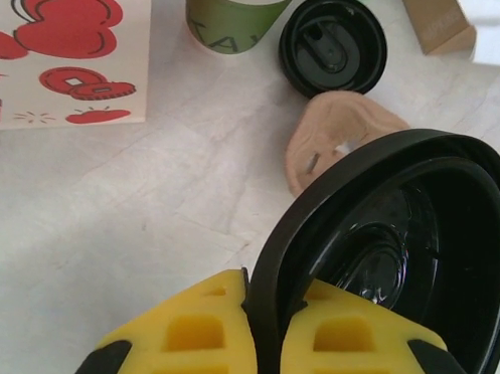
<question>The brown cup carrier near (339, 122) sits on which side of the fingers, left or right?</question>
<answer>right</answer>
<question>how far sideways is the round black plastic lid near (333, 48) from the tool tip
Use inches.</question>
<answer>right 2.3</answer>
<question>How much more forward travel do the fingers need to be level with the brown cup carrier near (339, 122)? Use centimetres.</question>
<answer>22.8</answer>
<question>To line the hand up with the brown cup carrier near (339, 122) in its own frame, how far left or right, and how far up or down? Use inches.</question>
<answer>right 2.3 / down 1.9</answer>
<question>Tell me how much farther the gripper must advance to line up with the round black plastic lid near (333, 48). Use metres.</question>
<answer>0.272</answer>
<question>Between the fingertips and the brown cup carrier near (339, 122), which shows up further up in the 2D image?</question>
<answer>the brown cup carrier near (339, 122)</answer>
